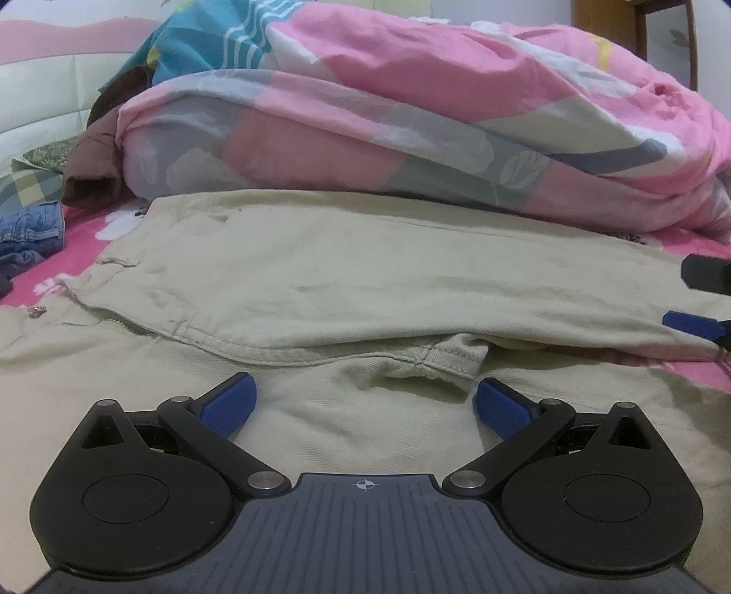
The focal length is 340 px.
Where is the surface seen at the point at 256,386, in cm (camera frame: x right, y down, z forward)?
(-4.5, 3.5, 13.0)

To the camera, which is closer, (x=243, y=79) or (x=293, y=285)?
(x=293, y=285)

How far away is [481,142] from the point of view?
0.30 meters

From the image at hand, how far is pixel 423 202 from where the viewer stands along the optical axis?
0.35m

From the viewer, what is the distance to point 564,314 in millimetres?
166

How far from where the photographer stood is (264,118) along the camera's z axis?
317 millimetres

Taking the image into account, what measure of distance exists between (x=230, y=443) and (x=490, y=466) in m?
0.06

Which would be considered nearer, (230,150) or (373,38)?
(373,38)

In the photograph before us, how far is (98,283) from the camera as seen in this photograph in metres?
0.20

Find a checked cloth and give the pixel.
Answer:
[28, 192]

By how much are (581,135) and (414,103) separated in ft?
0.60

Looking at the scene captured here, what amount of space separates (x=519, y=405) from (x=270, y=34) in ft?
1.42

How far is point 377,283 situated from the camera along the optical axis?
0.21 meters

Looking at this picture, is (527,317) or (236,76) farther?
(236,76)

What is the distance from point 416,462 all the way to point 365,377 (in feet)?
0.14

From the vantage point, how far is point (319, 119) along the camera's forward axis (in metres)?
0.31

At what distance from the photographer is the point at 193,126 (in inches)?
12.72

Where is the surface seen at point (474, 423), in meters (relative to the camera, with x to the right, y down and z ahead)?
(0.043, 0.049, 0.126)
